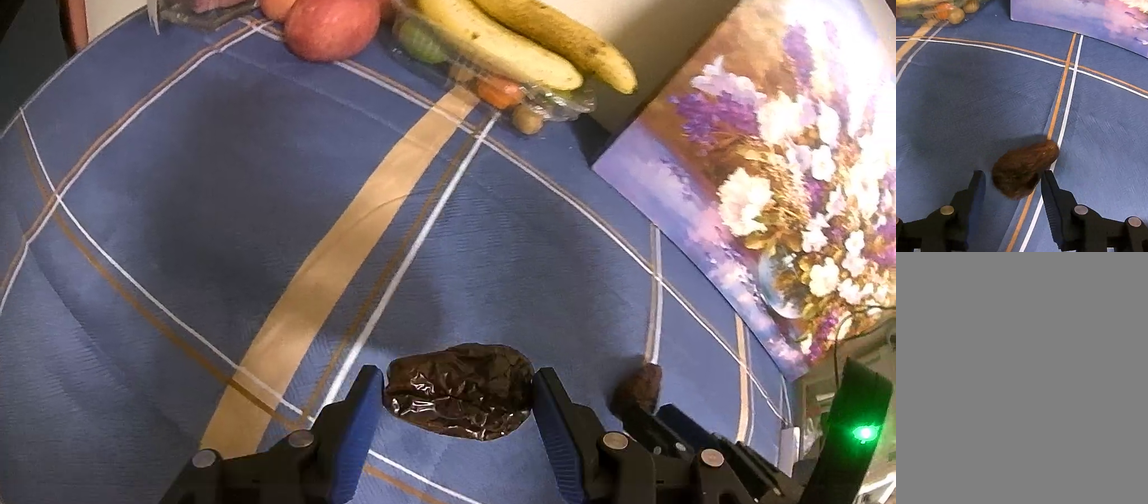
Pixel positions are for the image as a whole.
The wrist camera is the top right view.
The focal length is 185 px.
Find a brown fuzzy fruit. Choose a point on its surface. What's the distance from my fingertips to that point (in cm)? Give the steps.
Where the fingertips would meet: at (1012, 178), depth ≈ 12.9 cm
Brown fuzzy fruit: at (1022, 168), depth ≈ 12.4 cm
Ahead = object depth - fingertip depth = 12.4 - 12.9 = -0.5 cm
Right of the fingertips ≈ 0.7 cm
Down from the fingertips ≈ -0.9 cm
Distance = sqrt(ahead^2 + right^2 + down^2) = sqrt((-0.5)^2 + 0.7^2 + (-0.9)^2) = 1.2 cm
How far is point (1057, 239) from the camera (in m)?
0.071
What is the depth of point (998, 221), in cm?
13.2
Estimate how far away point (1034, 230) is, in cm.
12.7
